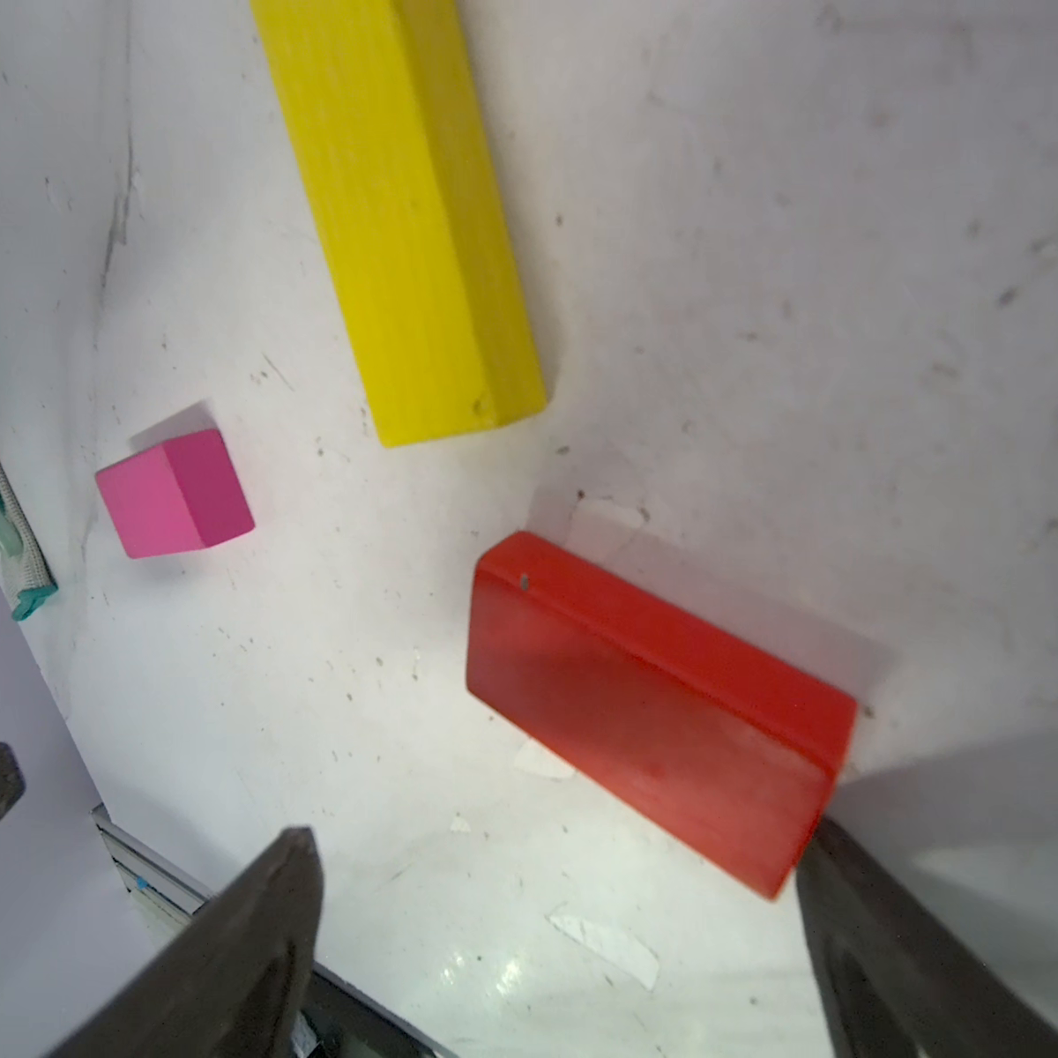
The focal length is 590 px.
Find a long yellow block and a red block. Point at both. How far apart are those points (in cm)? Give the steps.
Long yellow block: pixel (368, 60), depth ≈ 8.2 cm
Red block: pixel (697, 725), depth ≈ 8.5 cm
Gap across the image ≈ 9.8 cm
Depth gap = 8.5 - 8.2 = 0.3 cm
Straight-line distance = √(gap across the image² + depth gap²) = √(9.8² + 0.3²) = 9.8 cm
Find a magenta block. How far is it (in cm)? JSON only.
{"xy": [174, 497], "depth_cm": 15.8}
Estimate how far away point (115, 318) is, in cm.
17.9
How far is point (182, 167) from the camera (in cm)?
13.6
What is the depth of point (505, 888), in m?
0.155
